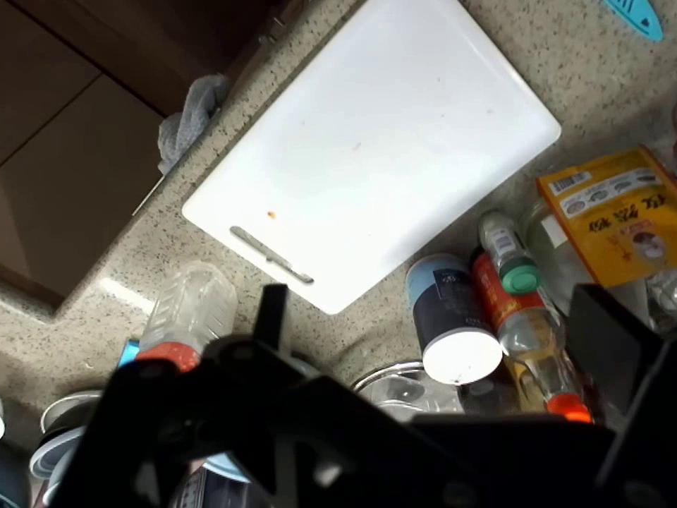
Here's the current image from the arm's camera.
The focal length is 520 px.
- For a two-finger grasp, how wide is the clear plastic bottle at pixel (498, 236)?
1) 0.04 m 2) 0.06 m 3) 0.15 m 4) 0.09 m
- 1
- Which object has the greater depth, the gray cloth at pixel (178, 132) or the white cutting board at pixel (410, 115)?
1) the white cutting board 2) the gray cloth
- 2
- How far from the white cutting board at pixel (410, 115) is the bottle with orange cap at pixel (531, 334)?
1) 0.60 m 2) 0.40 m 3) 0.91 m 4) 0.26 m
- 4
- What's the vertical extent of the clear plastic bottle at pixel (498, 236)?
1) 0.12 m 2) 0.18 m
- 1
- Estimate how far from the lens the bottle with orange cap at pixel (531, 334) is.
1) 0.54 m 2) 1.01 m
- 1
